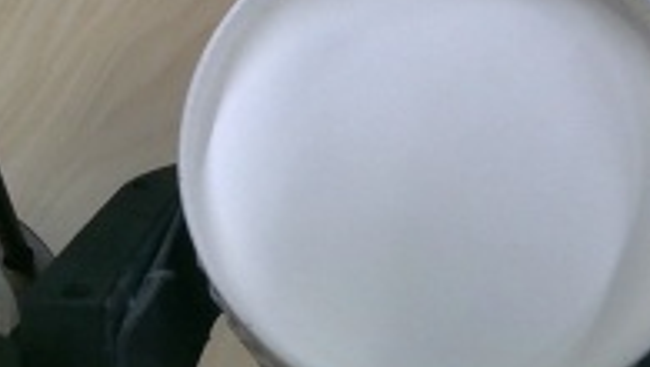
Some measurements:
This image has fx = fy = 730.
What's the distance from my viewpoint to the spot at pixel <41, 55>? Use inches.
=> Approximately 11.2 inches
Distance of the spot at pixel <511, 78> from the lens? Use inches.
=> Approximately 3.1 inches
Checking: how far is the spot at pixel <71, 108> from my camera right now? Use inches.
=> Approximately 10.8 inches
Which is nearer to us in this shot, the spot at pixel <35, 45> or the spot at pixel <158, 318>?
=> The spot at pixel <158, 318>
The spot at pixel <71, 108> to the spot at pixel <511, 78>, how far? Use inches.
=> Approximately 8.9 inches
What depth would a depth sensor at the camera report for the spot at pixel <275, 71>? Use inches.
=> Approximately 3.2 inches
